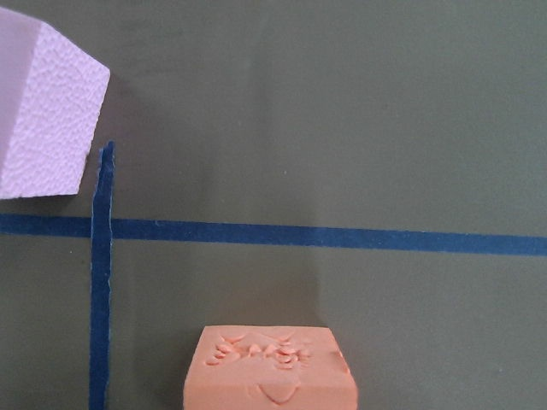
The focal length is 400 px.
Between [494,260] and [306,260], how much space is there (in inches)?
3.80

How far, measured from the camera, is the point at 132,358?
0.196 m

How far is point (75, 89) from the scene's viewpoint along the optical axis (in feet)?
0.524

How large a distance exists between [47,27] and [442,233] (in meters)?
0.189

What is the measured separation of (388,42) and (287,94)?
5.5 centimetres

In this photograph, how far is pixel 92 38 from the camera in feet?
0.611

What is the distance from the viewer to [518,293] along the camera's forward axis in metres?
0.204

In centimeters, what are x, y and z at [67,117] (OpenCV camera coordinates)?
(-8.3, -3.6, 15.9)

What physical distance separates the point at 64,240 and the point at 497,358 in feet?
0.742

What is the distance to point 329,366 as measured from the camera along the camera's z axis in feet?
0.505

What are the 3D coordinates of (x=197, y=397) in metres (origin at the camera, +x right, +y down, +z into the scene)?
(-0.027, 0.066, 0.138)

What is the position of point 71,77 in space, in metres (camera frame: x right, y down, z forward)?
(-0.078, -0.050, 0.154)

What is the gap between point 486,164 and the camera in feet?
0.654

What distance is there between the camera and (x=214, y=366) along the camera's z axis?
153 millimetres

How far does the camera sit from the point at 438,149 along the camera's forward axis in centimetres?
19.8

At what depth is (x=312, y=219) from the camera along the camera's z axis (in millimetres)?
197

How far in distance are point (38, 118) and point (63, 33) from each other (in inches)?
2.74

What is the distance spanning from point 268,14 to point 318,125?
5.8 centimetres
